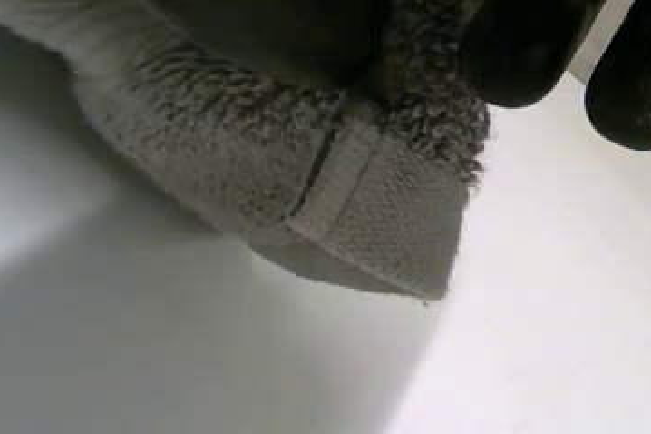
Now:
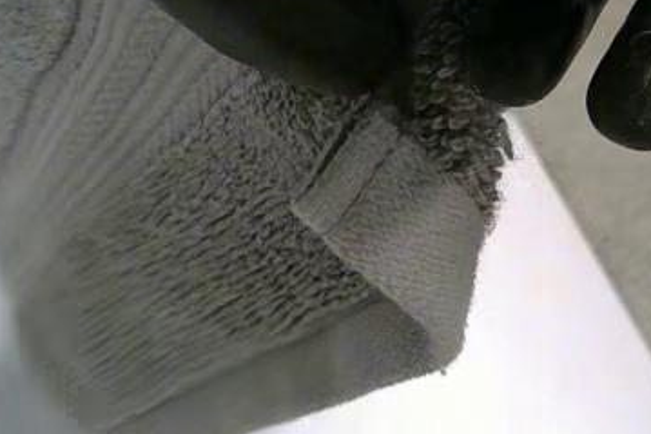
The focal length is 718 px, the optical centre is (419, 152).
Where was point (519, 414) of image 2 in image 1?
[608, 218]
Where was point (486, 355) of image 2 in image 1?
[554, 170]
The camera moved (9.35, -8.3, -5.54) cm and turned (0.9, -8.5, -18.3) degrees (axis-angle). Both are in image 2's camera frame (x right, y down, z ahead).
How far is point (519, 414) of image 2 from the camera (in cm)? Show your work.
Same point in image 1: (608, 218)
Lens distortion: small
With the camera's turn undone = (608, 218) rotated by (-0.9, 8.5, 18.3) degrees = (692, 309)
Disparity in x = 692 − 519 = 173 px
Pixels from centre = 692 − 419 = 273 px
Depth = (focal length × move right − pixels from centre × move ahead) ÷ disparity = (718 × 9.35 − 273 × (-5.54)) ÷ 173 = (6713.3 − (-1512.42)) ÷ 173 = 8225.72 ÷ 173 = 47.5 cm
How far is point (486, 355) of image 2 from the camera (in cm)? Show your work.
Same point in image 1: (554, 170)
Lens distortion: small
With the camera's turn undone = (554, 170) rotated by (-0.9, 8.5, 18.3) degrees = (652, 243)
Disparity in x = 652 − 486 = 166 px
Pixels from centre = 652 − 419 = 233 px
Depth = (focal length × move right − pixels from centre × move ahead) ÷ disparity = (718 × 9.35 − 233 × (-5.54)) ÷ 166 = (6713.3 − (-1290.82)) ÷ 166 = 8004.12 ÷ 166 = 48.2 cm
